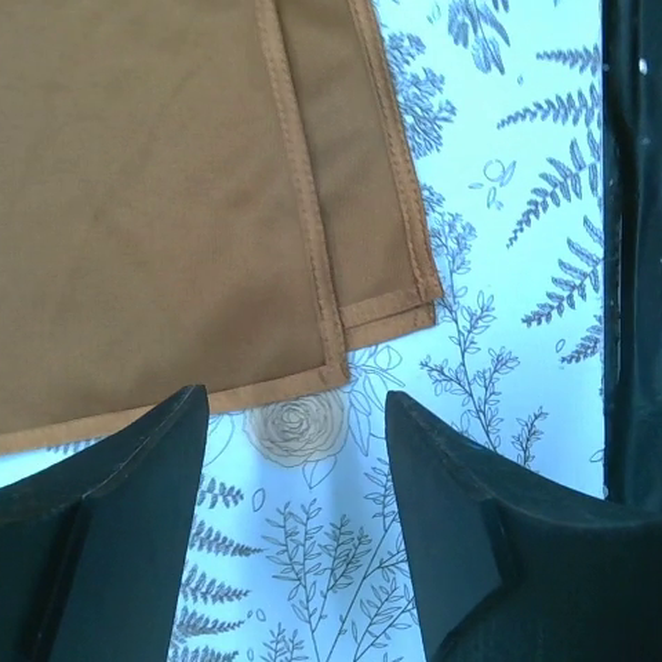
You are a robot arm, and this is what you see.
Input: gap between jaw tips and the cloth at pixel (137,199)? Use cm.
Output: 11 cm, roughly.
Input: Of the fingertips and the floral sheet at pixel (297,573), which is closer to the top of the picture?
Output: The fingertips are nearer the top of the picture than the floral sheet at pixel (297,573).
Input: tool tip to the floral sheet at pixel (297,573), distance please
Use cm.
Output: approx 9 cm
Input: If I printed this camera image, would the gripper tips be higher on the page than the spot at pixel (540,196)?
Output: No.
